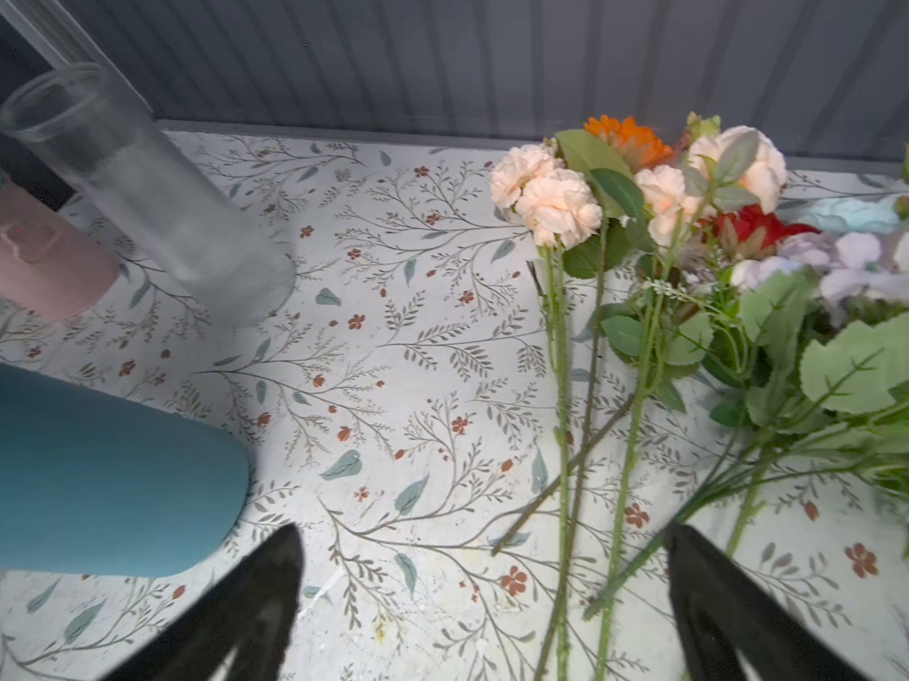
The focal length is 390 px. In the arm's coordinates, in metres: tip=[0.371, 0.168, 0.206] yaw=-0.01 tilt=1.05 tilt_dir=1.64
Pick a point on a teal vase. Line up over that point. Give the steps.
Teal vase: pixel (98, 485)
Spot straight below the gripper: (526, 576)
Gap right in the image ~ -0.218 m
Gap up in the image ~ 0.038 m
Image right, in the arm's axes = (cos(yaw), sin(yaw)) = (cos(-0.01), sin(-0.01)) = (1.000, -0.010)
Image up, in the arm's axes = (-sin(yaw), cos(yaw)) = (0.010, 1.000)
Move = gap right * image right + gap up * image up = -0.218 * (1.000, -0.010) + 0.038 * (0.010, 1.000) = (-0.218, 0.040) m
New position = tip + move = (0.371, 0.168) + (-0.218, 0.040) = (0.153, 0.208) m
Distance to move = sqrt((-0.218)**2 + 0.040**2) = 0.222 m
Lined up already (within 0.02 m)? 0.222 >= 0.02, so no
